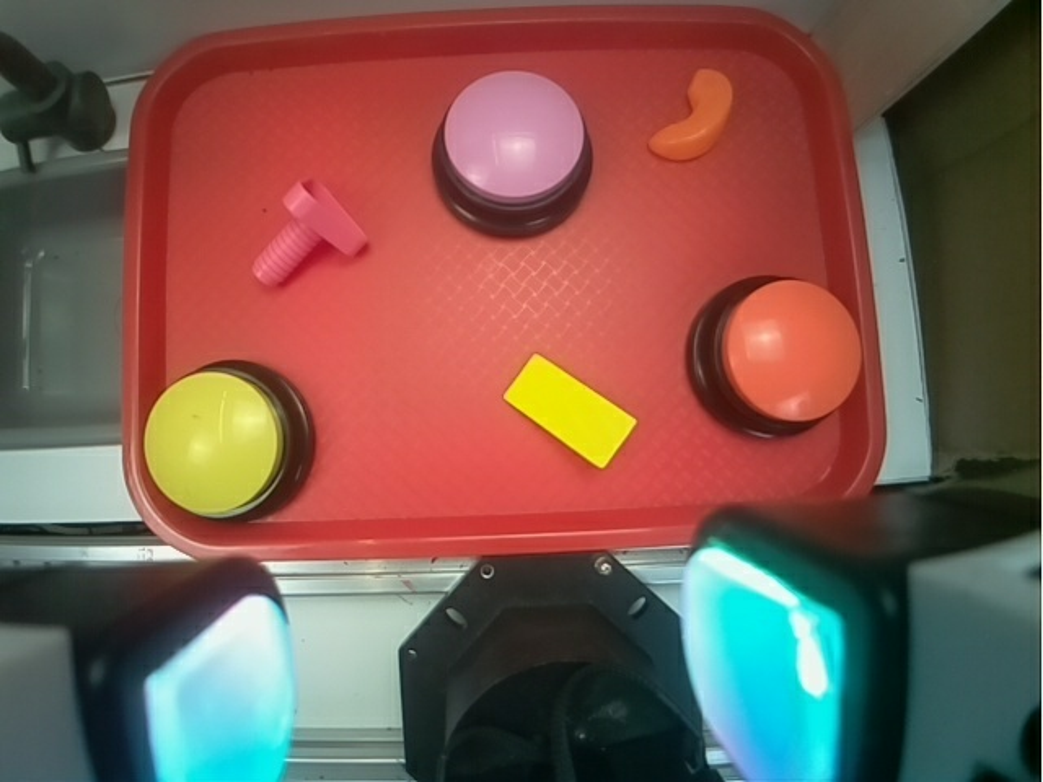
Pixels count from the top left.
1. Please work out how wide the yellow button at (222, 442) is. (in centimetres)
Close to 6.9 centimetres.
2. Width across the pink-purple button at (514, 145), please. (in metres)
0.069 metres wide.
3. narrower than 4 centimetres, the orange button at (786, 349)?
no
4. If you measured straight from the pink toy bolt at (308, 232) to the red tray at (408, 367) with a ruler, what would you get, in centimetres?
Straight line: 8.6 centimetres.
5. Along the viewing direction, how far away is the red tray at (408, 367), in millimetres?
Roughly 291 millimetres from the viewpoint.
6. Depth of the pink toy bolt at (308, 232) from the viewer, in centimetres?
Approximately 27.3 centimetres.
